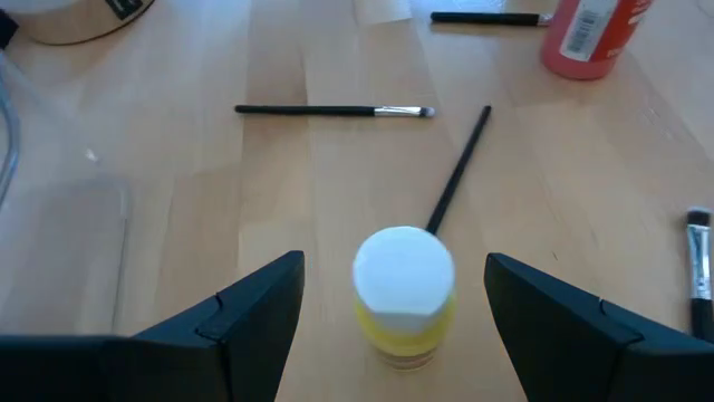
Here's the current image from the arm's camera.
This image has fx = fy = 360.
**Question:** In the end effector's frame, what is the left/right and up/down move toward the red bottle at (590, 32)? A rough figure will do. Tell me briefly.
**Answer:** Shift 13 cm right and 8 cm up.

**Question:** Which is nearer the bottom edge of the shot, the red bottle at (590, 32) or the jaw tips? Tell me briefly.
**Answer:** The jaw tips are closer to the bottom edge than the red bottle at (590, 32).

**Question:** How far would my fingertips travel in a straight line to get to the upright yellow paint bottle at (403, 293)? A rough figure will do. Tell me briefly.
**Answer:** roughly 2 cm

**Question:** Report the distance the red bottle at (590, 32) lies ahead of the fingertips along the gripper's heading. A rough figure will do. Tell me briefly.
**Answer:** Approximately 14 cm.

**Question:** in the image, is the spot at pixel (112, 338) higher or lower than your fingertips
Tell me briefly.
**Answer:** In the image, the spot at pixel (112, 338) appears lower than the fingertips.

